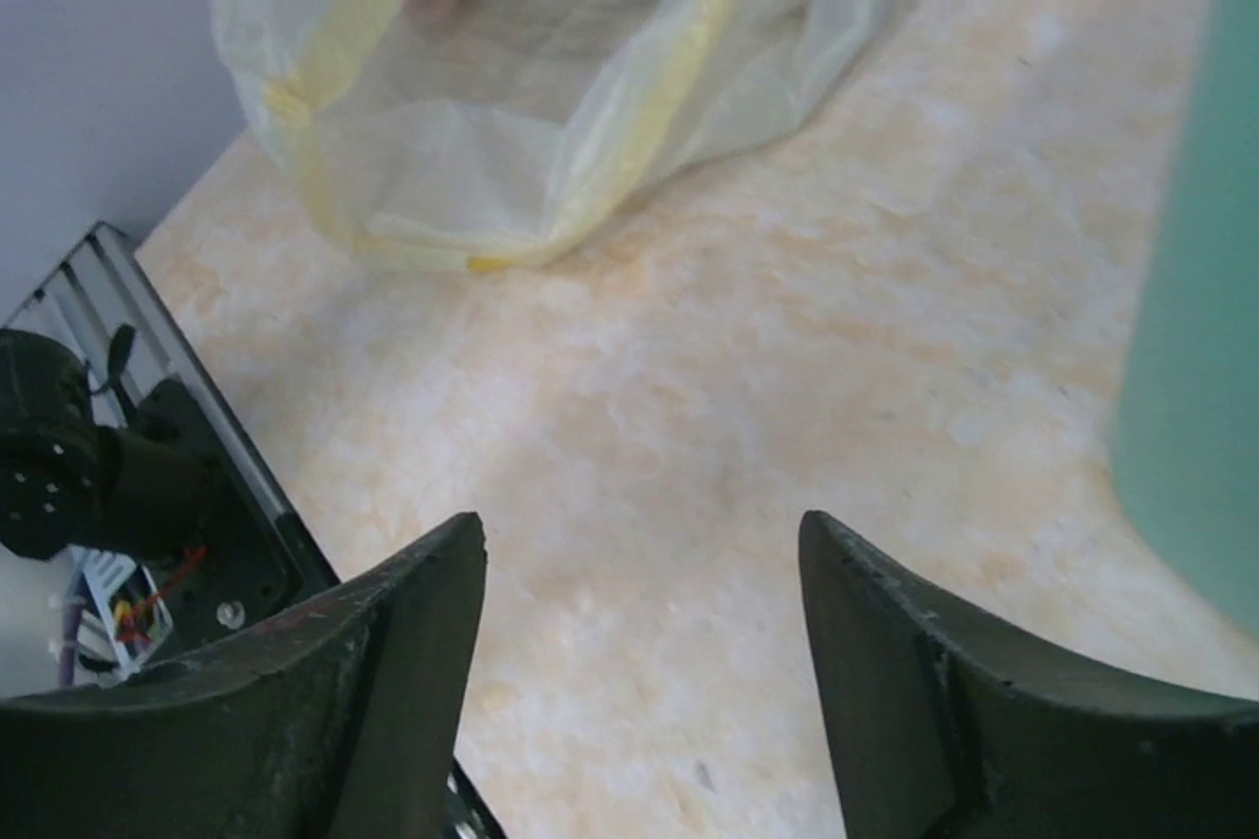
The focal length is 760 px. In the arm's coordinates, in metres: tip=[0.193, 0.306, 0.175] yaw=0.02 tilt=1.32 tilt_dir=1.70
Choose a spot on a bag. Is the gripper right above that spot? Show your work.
Bag: at (467, 121)
Spot straight below the gripper: (807, 644)
Gap right in the image ≈ -0.157 m
Gap up in the image ≈ 0.283 m
Image right, in the arm's axes = (cos(yaw), sin(yaw)) = (cos(0.02), sin(0.02)) = (1.000, 0.020)
Image up, in the arm's axes = (-sin(yaw), cos(yaw)) = (-0.020, 1.000)
Move = gap right · image right + gap up · image up = -0.157 · (1.000, 0.020) + 0.283 · (-0.020, 1.000) = (-0.163, 0.280) m
Target = tip + move = (0.193, 0.306) + (-0.163, 0.280) = (0.030, 0.586) m
Distance to move = √((-0.163)² + 0.280²) = 0.324 m
Lined up (within 0.02 m)? 0.324 ≥ 0.02, so no
